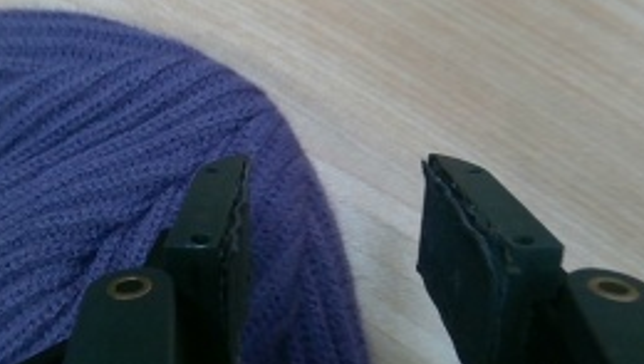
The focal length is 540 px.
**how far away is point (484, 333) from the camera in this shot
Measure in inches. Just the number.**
3.1

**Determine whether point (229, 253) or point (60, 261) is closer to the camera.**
point (229, 253)

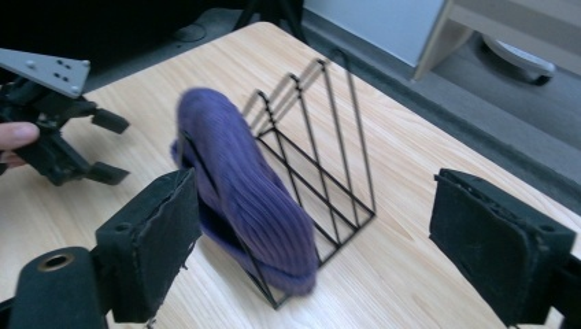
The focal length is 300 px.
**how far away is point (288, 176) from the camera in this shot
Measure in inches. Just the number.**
15.3

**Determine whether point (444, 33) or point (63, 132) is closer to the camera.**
point (63, 132)

